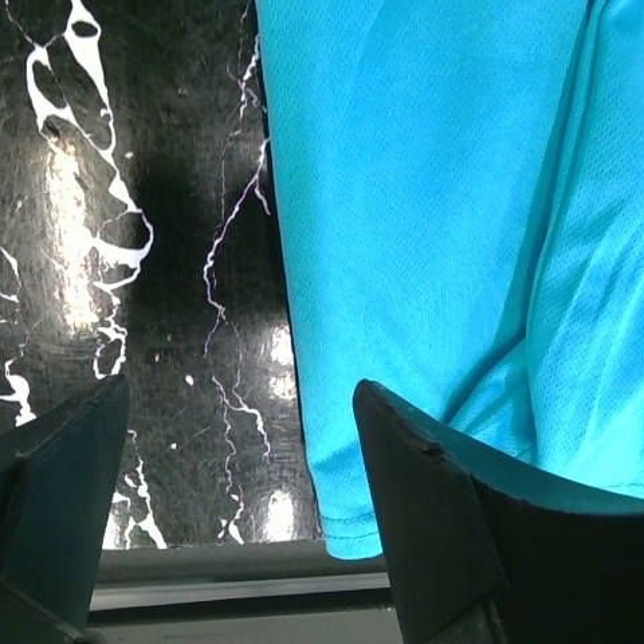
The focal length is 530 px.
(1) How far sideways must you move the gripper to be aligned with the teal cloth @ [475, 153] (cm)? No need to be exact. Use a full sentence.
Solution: Measured sideways from the fingers, the position of the teal cloth @ [475, 153] is 8 cm right.
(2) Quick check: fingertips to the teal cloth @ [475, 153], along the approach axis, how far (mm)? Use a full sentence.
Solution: Along the gripper's pointing direction, the teal cloth @ [475, 153] lies ahead of the fingertips by 75 mm.
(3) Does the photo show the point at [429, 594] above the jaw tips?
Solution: No.
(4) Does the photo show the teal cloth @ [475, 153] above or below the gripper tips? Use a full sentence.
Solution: The teal cloth @ [475, 153] appears above the gripper tips in the photo.
